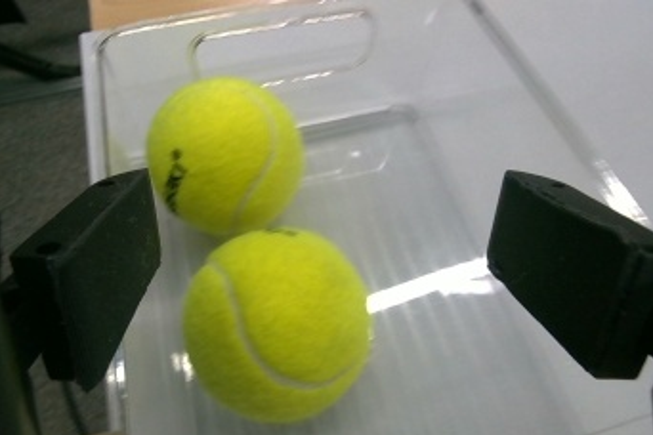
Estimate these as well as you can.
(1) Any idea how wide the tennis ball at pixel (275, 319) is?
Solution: 62 millimeters
